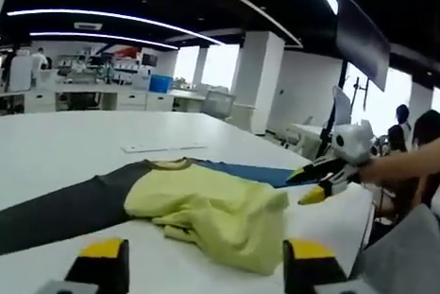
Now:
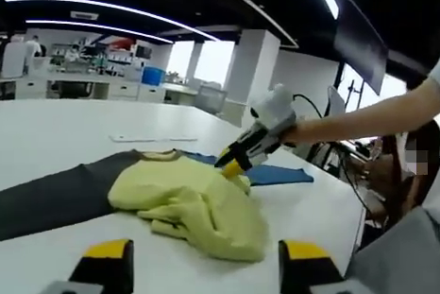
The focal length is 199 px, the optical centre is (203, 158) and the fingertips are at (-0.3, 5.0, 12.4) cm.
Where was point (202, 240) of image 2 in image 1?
[213, 245]
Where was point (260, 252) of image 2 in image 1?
[272, 258]
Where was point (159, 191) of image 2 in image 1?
[171, 199]
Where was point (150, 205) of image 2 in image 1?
[163, 212]
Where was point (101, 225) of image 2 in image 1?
[118, 232]
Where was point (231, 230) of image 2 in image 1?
[241, 235]
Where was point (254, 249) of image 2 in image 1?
[265, 254]
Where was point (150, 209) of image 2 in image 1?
[163, 216]
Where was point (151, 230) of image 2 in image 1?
[164, 235]
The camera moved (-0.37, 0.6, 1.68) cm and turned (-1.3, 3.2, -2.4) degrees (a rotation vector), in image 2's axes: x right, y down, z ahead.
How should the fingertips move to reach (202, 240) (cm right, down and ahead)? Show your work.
In image 1: (213, 245)
Lens distortion: small
With the camera's turn undone = (213, 245) rotated by (1.3, -3.2, 2.4) degrees = (198, 240)
Disparity in x = 198 - 202 = -4 px, too small to triangulate
Estimated depth ≈ 23.7 cm
Right of the camera ≈ -0.1 cm
Down from the camera ≈ 10.4 cm
From the fingertips = (right, down, depth) - fingertips = (-0.1, 10.4, 23.7) - (-0.3, 5.0, 12.4) = (0.2, 5.4, 11.3) cm
If I closed now, would that point be between the fingertips? no
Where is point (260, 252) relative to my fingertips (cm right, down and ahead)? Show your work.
In image 1: (272, 258)
Lens distortion: too large to triangulate
Estimated depth ≈ 24.2 cm
Right of the camera ≈ 7.7 cm
Down from the camera ≈ 12.8 cm
From the fingertips = (right, down, depth) - fingertips = (7.7, 12.8, 24.2) - (-0.3, 5.0, 12.4) = (8.0, 7.8, 11.8) cm
If I closed now, would that point be between the fingertips? no
